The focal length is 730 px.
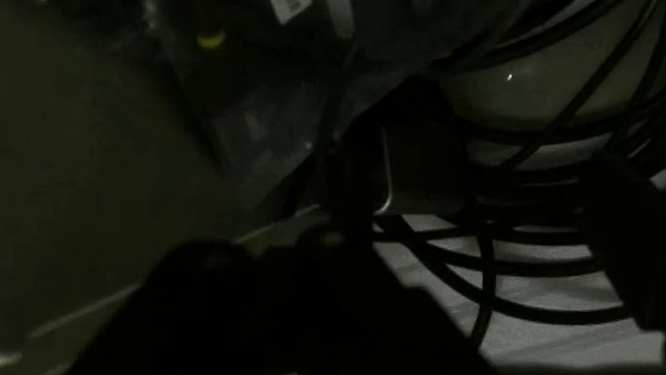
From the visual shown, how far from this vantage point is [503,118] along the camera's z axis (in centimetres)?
24.8

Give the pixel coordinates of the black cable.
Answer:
(535, 233)

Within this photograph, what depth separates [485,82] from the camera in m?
0.241

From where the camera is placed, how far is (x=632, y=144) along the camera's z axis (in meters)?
0.246

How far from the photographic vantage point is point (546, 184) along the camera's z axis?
25.6 centimetres

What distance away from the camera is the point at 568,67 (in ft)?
0.769
